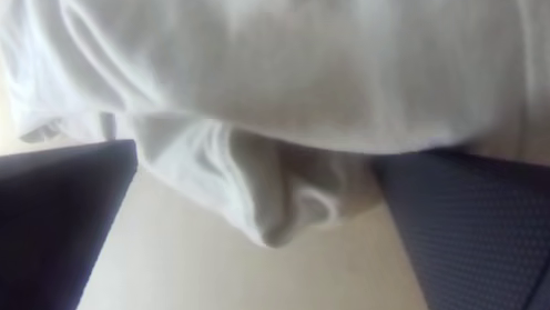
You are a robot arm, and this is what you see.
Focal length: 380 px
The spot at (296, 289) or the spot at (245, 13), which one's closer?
The spot at (245, 13)

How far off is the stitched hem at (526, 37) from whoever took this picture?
3.1 inches

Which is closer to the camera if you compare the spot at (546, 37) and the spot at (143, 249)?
The spot at (546, 37)

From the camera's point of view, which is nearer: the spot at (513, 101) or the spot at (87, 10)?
The spot at (513, 101)

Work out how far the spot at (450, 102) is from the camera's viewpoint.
3.4 inches

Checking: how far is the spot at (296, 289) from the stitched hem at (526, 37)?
4.8 inches

